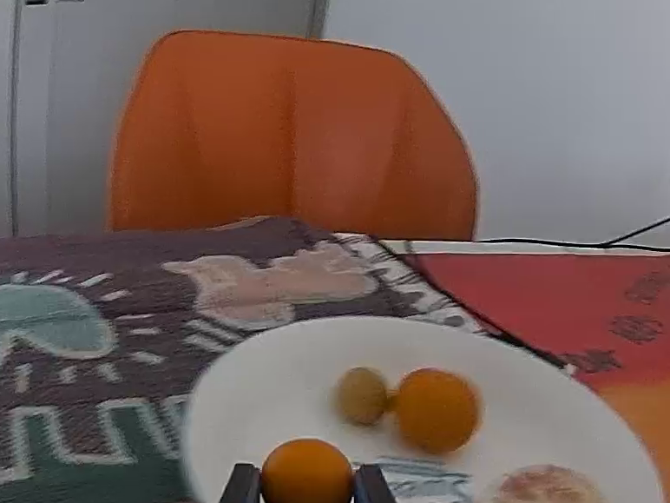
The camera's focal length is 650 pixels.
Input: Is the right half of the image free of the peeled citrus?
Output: No.
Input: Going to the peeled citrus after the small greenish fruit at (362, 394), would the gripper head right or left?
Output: Right.
